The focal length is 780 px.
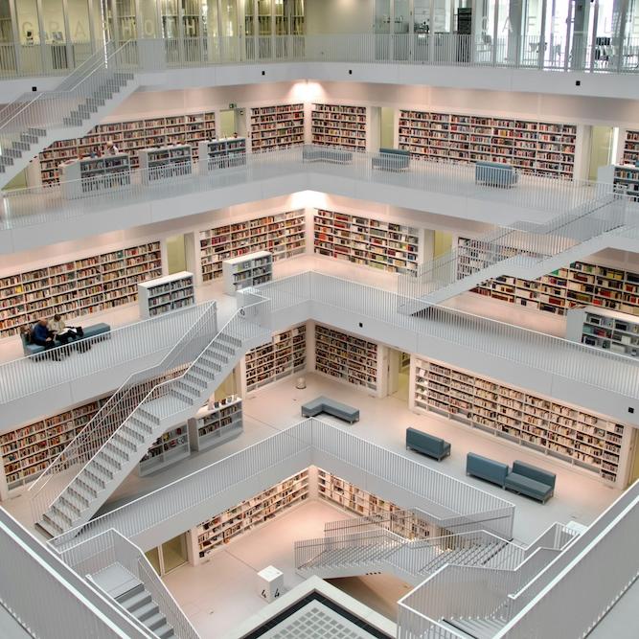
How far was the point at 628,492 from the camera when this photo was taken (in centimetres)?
606

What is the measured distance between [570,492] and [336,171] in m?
9.87

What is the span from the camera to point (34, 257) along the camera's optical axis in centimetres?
1706

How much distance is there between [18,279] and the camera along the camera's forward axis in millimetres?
16891

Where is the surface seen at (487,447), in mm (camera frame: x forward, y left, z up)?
(18281, -3930, -3009)

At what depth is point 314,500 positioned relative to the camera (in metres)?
19.5

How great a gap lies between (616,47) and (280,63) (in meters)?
8.57

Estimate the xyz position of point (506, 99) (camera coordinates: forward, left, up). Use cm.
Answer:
(1888, -452, 533)

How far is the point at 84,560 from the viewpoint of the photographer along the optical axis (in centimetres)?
1348

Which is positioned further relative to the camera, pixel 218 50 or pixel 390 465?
pixel 218 50

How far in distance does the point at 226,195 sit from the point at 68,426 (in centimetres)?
654

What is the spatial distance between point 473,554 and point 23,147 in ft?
39.0

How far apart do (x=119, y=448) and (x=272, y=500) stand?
4757 millimetres

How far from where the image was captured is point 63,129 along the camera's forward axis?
1617cm

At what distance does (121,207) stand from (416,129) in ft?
27.6

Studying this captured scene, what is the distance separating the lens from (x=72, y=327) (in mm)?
16578

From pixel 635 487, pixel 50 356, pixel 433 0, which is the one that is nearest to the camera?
pixel 635 487

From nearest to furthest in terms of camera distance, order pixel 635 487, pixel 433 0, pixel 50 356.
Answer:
pixel 635 487 < pixel 50 356 < pixel 433 0

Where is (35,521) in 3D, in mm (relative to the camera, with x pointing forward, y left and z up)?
(14977, 5446, -3882)

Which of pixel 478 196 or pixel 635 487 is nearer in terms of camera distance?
pixel 635 487

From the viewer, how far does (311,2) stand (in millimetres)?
22516

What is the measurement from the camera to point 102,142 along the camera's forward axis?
19078mm

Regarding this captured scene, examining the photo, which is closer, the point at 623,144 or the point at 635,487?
the point at 635,487
